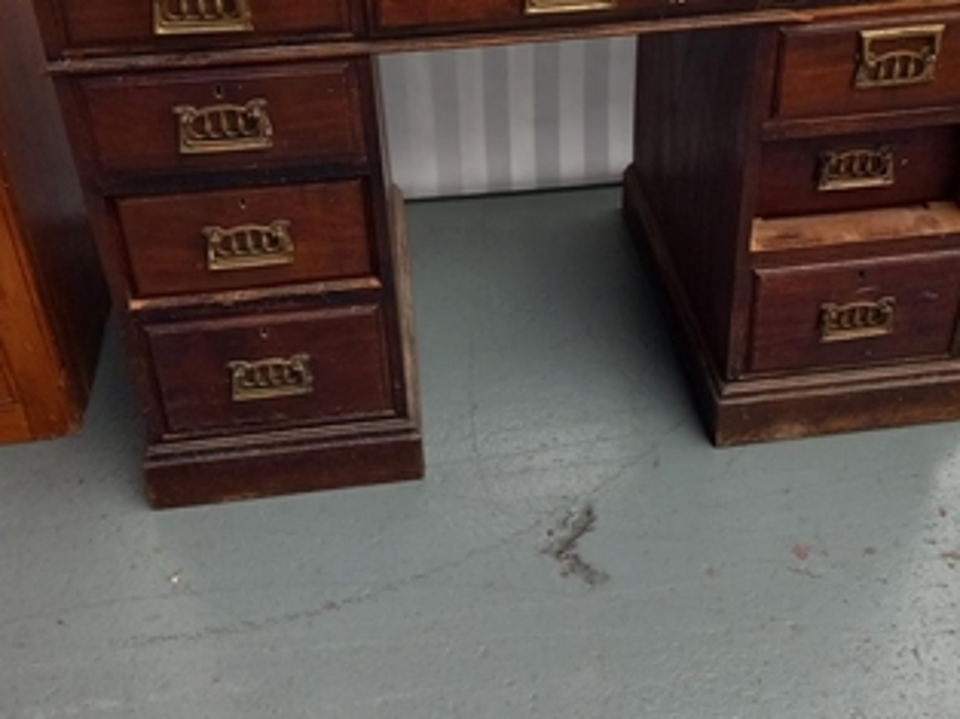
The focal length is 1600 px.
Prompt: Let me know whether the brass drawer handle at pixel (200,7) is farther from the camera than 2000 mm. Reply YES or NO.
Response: NO

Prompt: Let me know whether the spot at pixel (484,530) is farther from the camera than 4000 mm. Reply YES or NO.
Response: NO

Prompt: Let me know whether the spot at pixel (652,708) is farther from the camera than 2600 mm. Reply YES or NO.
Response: NO

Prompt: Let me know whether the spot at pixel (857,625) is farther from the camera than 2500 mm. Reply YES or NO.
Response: NO

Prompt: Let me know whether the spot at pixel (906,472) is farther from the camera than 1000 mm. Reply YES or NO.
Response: YES

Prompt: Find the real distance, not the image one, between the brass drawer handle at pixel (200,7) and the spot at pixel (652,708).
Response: Approximately 0.930 m.

